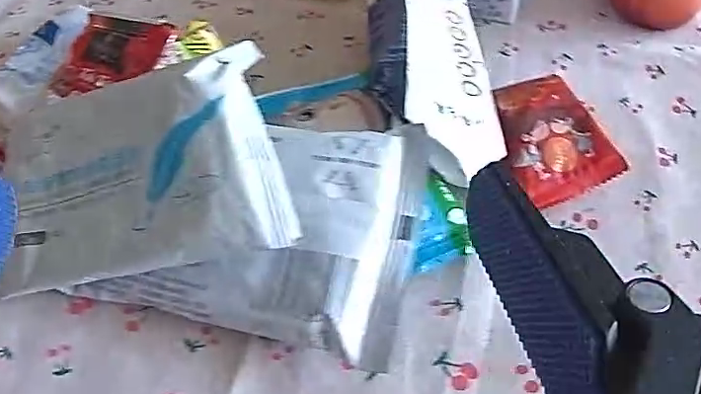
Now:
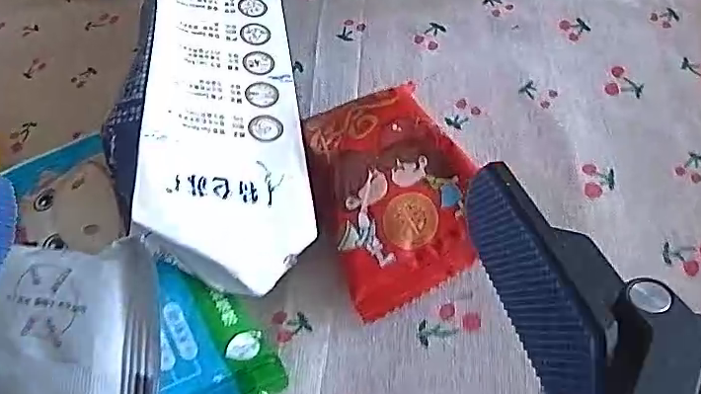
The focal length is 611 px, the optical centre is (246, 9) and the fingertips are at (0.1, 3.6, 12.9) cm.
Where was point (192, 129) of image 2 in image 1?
[435, 76]
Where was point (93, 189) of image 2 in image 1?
[347, 111]
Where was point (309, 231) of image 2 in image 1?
[502, 150]
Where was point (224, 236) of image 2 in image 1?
[456, 140]
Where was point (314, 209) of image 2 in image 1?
[503, 138]
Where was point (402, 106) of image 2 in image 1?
[560, 85]
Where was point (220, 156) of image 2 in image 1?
[449, 96]
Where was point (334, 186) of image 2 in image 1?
[512, 128]
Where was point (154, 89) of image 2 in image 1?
[411, 46]
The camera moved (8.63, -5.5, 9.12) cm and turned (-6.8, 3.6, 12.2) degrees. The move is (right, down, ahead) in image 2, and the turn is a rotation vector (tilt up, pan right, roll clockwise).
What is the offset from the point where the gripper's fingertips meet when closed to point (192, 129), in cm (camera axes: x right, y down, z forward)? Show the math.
In image 1: (435, 76)
Lens distortion: small
Corrected for the turn = (435, 76) rotated by (6.8, -3.6, -12.2) degrees = (396, -33)
Disparity in x = 396 - 192 = 204 px
Pixels from centre = 396 - 246 = 150 px
Depth = (focal length · move right - pixels from centre · move ahead) / disparity = (611 · 8.63 - 150 · 9.12) / 204 = (5272.93 - 1368) / 204 = 3904.93 / 204 = 19.1 cm
Right of the camera = (x - centre x) · depth / focal length = (192 - 246) · 19.1 / 611 = -1.7 cm
Down from the camera = (y - centre y) · depth / focal length = (129 - 9) · 19.1 / 611 = 3.8 cm
From the fingertips = (right, down, depth) - fingertips = (-1.7, 3.8, 19.1) - (0.1, 3.6, 12.9) = (-1.8, 0.2, 6.2) cm
Between the fingers? no
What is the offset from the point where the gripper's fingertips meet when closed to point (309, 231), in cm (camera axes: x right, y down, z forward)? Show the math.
In image 1: (502, 150)
Lens distortion: large, but it mostly cancels out here
Corrected for the turn = (502, 150) rotated by (6.8, -3.6, -12.2) degrees = (470, 23)
Disparity in y = 23 - 231 = -208 px
Pixels from centre = 23 - 9 = 14 px
Depth = (focal length · move down - pixels from centre · move ahead) / disparity = (611 · (-5.5) - 14 · 9.12) / (-208) = (-3360.5 - 127.68) / (-208) = -3488.18 / (-208) = 16.8 cm
Right of the camera ≈ 1.8 cm
Down from the camera ≈ 6.4 cm
From the fingertips = (right, down, depth) - fingertips = (1.8, 6.4, 16.8) - (0.1, 3.6, 12.9) = (1.7, 2.8, 3.9) cm
Between the fingers? no
